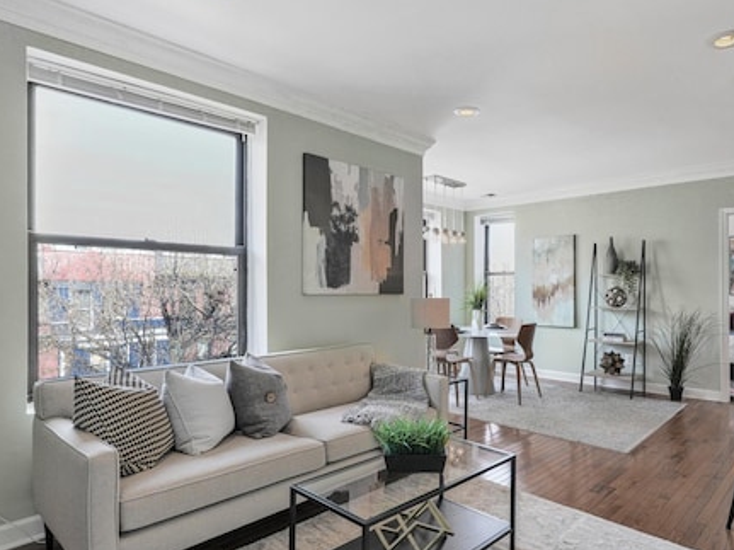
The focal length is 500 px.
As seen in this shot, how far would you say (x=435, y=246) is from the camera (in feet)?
23.6

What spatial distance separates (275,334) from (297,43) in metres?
1.85

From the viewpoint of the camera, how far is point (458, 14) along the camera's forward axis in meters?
2.55

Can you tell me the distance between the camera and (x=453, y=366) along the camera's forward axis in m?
5.50

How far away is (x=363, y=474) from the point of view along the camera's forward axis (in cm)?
235

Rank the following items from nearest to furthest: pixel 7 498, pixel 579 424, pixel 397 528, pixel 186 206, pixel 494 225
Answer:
pixel 397 528 < pixel 7 498 < pixel 186 206 < pixel 579 424 < pixel 494 225

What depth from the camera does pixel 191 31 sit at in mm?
2919

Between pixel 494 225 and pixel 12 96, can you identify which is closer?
pixel 12 96

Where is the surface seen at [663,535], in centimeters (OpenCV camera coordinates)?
(151, 133, 232)

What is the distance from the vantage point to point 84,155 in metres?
3.05

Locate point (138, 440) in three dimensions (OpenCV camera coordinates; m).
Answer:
(-0.98, 0.73, 2.29)

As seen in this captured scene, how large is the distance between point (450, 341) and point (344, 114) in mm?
2758

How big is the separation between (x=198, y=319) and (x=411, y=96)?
2143 millimetres

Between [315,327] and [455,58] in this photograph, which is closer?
[455,58]

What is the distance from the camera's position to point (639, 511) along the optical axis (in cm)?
259

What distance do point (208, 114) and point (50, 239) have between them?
1216mm

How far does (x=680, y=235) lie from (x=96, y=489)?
19.1 feet

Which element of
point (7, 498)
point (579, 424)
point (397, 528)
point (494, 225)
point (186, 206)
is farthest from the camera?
point (494, 225)

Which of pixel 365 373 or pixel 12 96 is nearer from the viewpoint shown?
pixel 12 96

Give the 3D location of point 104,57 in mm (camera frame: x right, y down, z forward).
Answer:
(-1398, -1176, 2940)

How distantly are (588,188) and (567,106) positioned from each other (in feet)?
9.21

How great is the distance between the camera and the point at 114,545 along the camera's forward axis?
1939 mm

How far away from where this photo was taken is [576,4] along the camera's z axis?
237 centimetres
